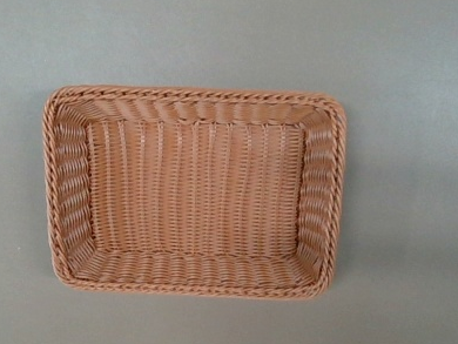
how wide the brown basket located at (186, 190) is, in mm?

Around 241mm, I'd say.

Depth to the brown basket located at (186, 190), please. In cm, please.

It's about 59.0cm away.

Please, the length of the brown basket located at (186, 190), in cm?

Somewhere around 34.4cm.

